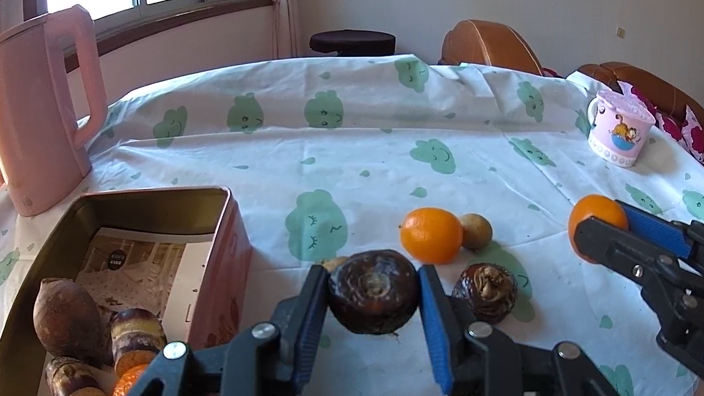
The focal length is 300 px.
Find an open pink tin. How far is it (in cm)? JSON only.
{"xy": [233, 235], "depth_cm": 15.6}
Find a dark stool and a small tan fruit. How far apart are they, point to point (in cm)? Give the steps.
Dark stool: pixel (354, 42), depth: about 175.8 cm
Small tan fruit: pixel (476, 230), depth: about 19.0 cm
Offset in the image plane: about 103.5 cm
Depth offset = 175.8 - 19.0 = 156.8 cm
Total distance = sqrt(offset in the image plane^2 + depth offset^2) = sqrt(103.5^2 + 156.8^2) = 187.9 cm
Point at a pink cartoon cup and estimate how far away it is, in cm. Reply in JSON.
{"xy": [619, 134], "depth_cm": 29.9}
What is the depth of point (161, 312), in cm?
14.1
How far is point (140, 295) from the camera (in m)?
0.146
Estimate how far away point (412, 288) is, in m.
0.109
